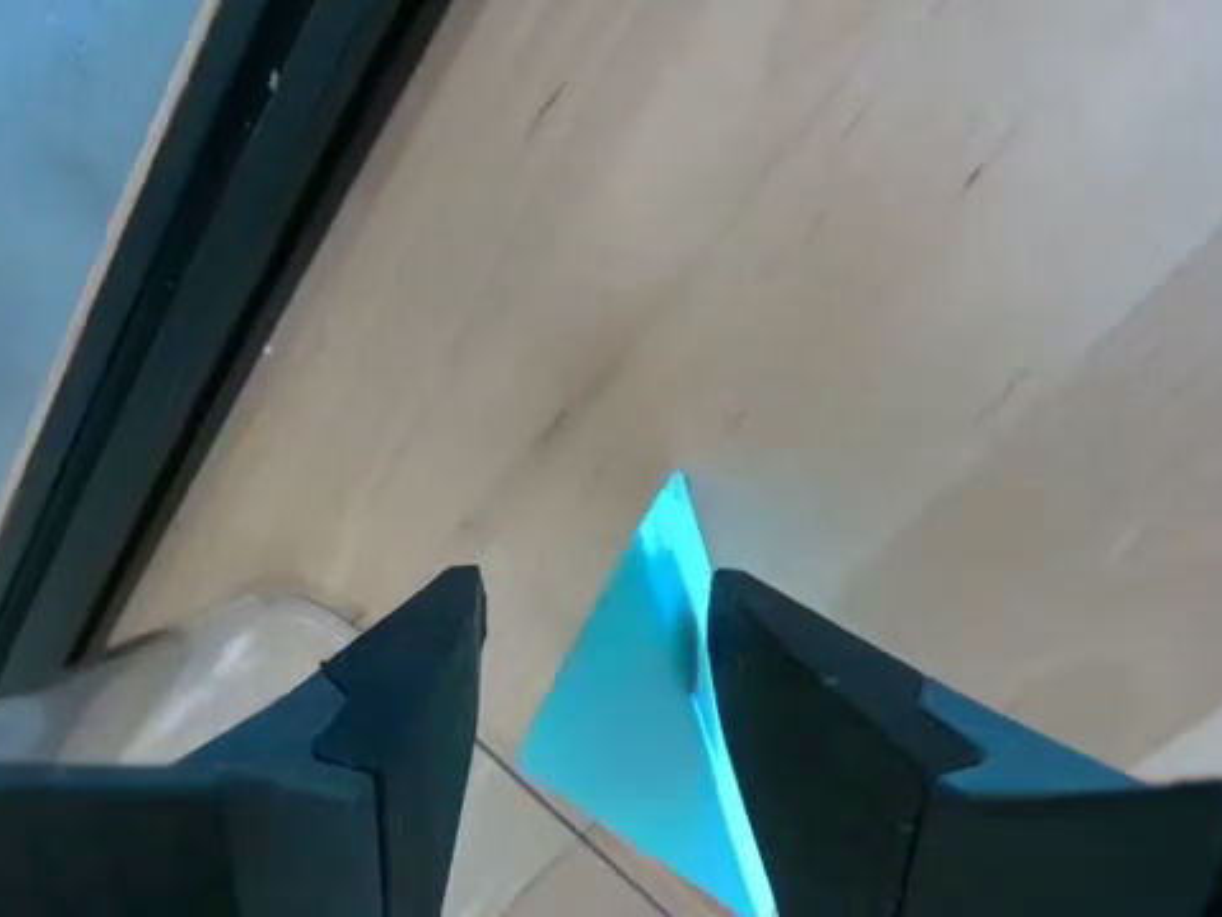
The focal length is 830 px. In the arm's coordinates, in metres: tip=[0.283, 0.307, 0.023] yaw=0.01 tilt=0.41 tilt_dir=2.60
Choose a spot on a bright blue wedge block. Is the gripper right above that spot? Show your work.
Bright blue wedge block: at (642, 676)
Going straight down, the gripper lands at: (631, 572)
Error right in the image ≈ 0.002 m
Error up in the image ≈ -0.017 m
Image right, in the arm's axes = (cos(yaw), sin(yaw)) = (cos(0.01), sin(0.01)) = (1.000, 0.010)
Image up, in the arm's axes = (-sin(yaw), cos(yaw)) = (-0.010, 1.000)
Move = error right × image right + error up × image up = 0.002 × (1.000, 0.010) + (-0.017) × (-0.010, 1.000) = (0.002, -0.017) m
Goal = tip + move = (0.283, 0.307) + (0.002, -0.017) = (0.285, 0.290) m
Distance to move = √(0.002² + (-0.017)²) = 0.017 m
Lined up (within 0.02 m)? 0.017 < 0.02, so yes
